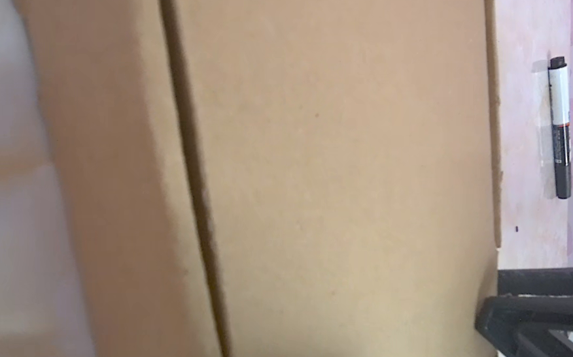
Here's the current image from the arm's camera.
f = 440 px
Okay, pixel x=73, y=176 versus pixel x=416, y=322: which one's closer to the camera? pixel x=73, y=176
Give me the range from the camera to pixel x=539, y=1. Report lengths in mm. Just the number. 430
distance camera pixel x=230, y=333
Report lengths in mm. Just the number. 79
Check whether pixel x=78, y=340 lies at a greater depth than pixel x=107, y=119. Yes.
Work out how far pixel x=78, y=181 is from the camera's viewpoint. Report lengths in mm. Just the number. 98
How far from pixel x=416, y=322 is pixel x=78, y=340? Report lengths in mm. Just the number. 94
